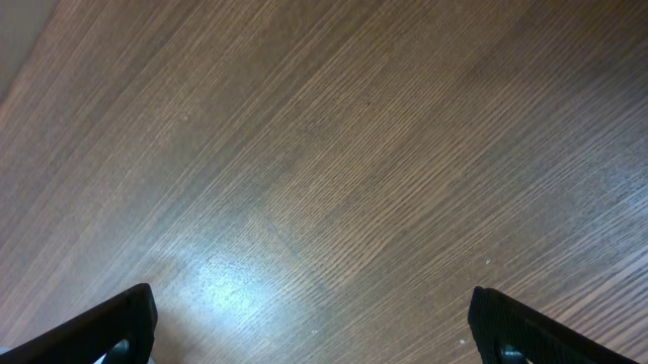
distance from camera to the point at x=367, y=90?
Approx. 26.1cm.
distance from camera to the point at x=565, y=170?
Approx. 23.1cm.
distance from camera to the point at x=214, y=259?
Approx. 30.6cm.
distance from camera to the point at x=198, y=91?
Approx. 29.8cm.
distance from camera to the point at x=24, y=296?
Approx. 36.9cm.
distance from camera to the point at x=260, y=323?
Approx. 29.8cm.
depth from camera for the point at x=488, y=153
Approx. 24.3cm.
